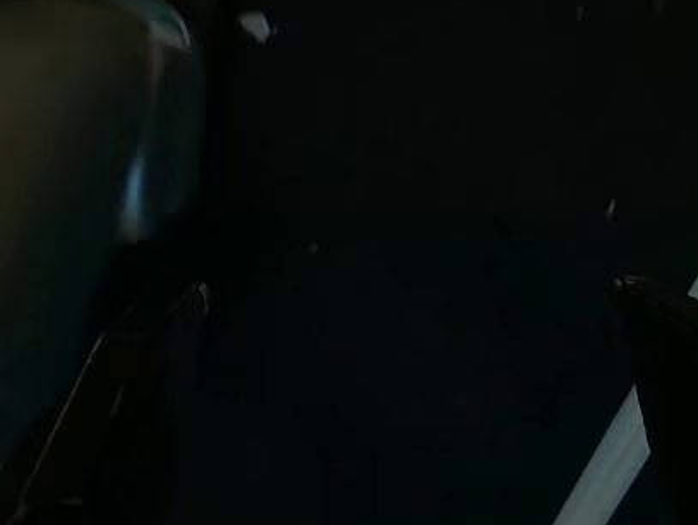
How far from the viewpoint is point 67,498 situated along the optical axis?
0.068 m

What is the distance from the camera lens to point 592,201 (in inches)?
24.84

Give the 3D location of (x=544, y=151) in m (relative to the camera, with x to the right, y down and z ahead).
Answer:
(0.178, -0.101, 0.617)

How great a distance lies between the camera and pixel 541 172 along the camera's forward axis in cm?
62.4

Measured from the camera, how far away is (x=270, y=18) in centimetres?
62.9

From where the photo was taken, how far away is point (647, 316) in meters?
0.101

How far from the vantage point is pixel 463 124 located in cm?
60.6

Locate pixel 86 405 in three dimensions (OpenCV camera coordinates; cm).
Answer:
(-2.9, 1.5, 7.7)

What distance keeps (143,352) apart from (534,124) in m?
0.574

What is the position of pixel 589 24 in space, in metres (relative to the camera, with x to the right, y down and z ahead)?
(0.208, -0.206, 0.577)

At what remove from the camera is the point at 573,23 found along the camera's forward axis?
0.576 meters

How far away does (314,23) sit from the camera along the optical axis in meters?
0.634

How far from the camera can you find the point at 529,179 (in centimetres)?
62.6
